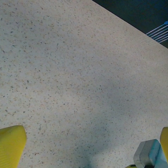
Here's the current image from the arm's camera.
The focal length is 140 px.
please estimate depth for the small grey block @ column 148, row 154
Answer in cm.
Somewhere near 15.4 cm.
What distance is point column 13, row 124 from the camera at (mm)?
Roughly 216 mm from the viewpoint.
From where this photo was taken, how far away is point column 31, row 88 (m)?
About 0.243 m from the camera.
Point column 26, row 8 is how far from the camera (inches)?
The depth is 10.6 in.
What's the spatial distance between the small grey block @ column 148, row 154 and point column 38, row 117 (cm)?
Straight line: 17.7 cm.
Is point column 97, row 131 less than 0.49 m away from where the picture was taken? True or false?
true
